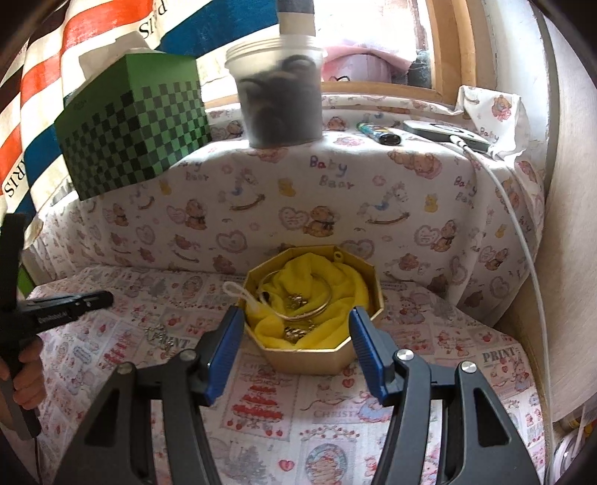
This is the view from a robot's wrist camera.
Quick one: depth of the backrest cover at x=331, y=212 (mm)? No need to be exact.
The camera is 203 millimetres from the backrest cover at x=331, y=212.
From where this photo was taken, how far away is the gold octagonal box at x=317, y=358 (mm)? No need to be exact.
About 144 millimetres from the camera.
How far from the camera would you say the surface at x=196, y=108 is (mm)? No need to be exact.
Approximately 223 millimetres.
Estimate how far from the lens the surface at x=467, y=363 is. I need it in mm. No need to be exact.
It's roughly 61 millimetres from the lens.
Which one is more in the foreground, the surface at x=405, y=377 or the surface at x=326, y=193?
That would be the surface at x=405, y=377.
